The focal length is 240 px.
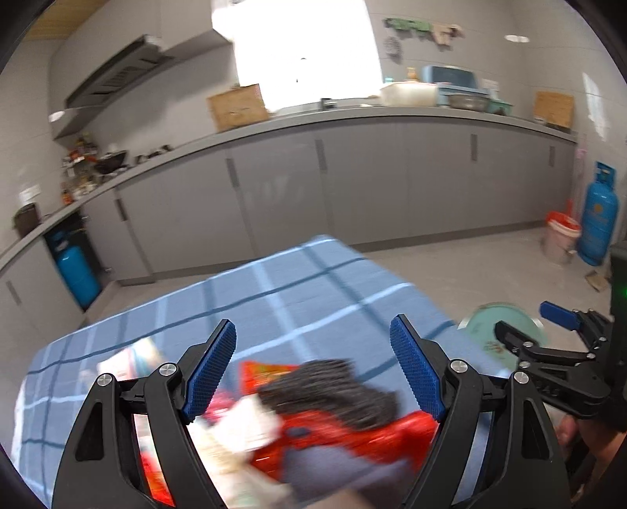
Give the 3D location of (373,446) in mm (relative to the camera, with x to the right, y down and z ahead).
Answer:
(49, 148, 142)

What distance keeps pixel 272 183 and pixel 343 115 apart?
1.532 ft

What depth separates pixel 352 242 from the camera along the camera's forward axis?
1300 mm

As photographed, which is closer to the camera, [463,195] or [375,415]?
[375,415]

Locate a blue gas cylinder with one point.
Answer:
[598, 215]

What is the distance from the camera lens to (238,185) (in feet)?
3.698

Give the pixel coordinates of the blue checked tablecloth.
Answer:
(298, 282)

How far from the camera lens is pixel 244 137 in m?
0.999

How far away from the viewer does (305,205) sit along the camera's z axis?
1188mm

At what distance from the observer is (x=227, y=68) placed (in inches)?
47.95

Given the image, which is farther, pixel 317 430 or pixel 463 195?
pixel 463 195

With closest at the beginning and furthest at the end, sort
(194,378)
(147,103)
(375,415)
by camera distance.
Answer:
1. (194,378)
2. (375,415)
3. (147,103)

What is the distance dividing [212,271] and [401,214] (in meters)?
1.143

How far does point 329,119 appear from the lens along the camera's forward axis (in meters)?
0.953

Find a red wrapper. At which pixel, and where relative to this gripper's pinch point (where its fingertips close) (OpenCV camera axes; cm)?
(376,435), offset (5.1, 10.3, 1.5)

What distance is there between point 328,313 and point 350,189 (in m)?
0.917

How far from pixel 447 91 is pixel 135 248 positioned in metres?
2.150

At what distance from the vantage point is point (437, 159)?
1038mm

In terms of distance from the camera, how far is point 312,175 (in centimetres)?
110.4

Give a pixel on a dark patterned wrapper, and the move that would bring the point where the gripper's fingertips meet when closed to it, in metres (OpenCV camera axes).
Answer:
[337,388], offset (0.022, 0.072, 0.045)

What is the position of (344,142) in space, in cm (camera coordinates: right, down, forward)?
(15.5, -52.8, 101.8)
